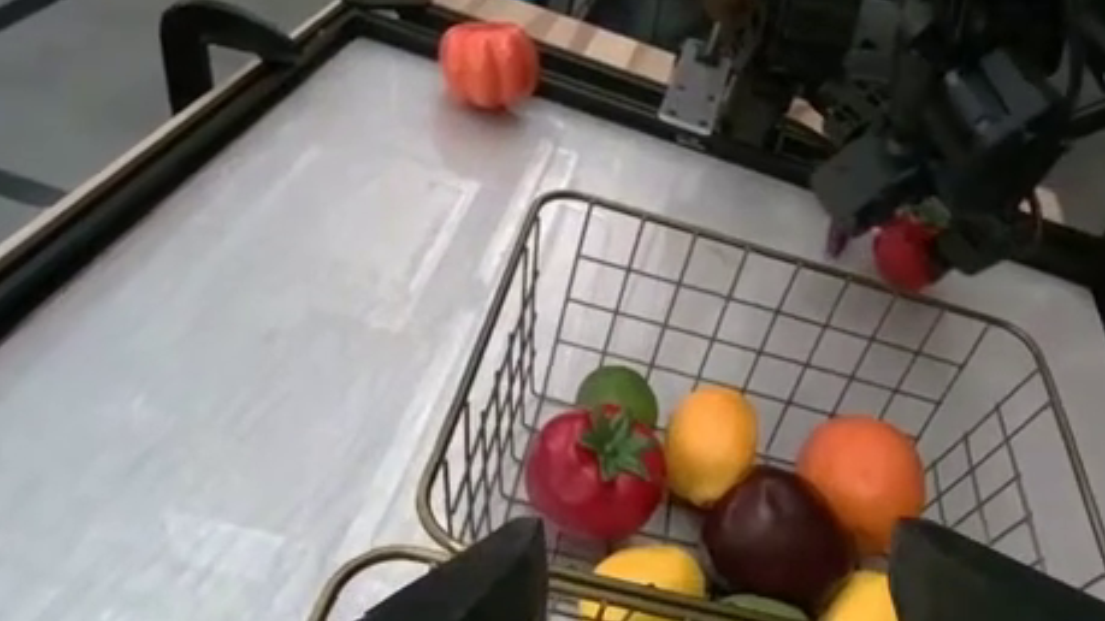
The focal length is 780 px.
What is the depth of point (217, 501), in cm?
37.6
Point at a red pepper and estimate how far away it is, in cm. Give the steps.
Pixel: (595, 472)
Opposite edges: (526, 472), (663, 472)
Size in the image = 663 − 526 = 137 px
Physical size ≈ 6.7 cm
Depth = focal length × physical size / size in the image = 780 × 6.7 / 137 = 38.1 cm
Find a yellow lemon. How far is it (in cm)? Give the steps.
Pixel: (713, 427)
Opposite edges: (711, 388), (711, 504)
Size in the image = 504 − 388 = 116 px
Physical size ≈ 6.6 cm
Depth = focal length × physical size / size in the image = 780 × 6.6 / 116 = 44.4 cm
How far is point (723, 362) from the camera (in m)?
0.535
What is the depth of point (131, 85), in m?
1.944
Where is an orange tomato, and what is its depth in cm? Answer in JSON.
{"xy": [863, 465], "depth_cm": 41.4}
